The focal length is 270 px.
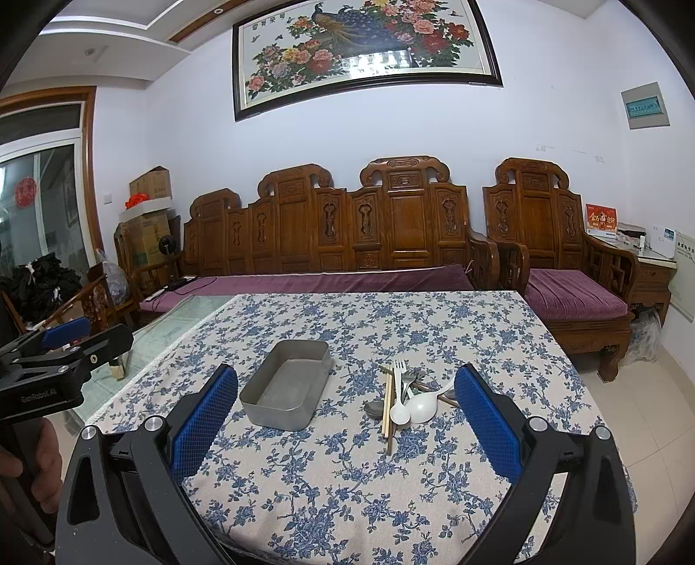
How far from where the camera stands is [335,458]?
0.343 m

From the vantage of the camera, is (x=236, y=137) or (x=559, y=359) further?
(x=236, y=137)

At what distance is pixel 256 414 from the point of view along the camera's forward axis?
0.399 m

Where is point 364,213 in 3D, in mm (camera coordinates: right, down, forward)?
(109, -469, 1518)

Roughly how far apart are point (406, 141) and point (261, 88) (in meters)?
1.098

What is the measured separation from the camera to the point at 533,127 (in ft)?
3.587

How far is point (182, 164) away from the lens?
5.827 ft

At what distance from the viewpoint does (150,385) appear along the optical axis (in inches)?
20.22

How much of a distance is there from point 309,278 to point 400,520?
1342 mm

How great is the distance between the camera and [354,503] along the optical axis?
268mm

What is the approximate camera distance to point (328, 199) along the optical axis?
5.120 ft

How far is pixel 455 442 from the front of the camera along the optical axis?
33.5cm

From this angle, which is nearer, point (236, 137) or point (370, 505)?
point (370, 505)

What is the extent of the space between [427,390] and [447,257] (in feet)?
3.664

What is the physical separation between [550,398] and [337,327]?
0.554 m

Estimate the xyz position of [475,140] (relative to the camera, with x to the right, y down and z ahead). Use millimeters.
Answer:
(760, -896, 1246)

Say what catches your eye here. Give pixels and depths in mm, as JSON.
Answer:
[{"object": "white fork", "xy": [399, 371], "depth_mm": 501}, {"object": "white spoon", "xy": [421, 406], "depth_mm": 398}, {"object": "empty metal tray", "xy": [285, 398], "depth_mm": 479}, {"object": "counter", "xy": [391, 499], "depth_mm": 267}]

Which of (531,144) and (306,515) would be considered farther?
(531,144)
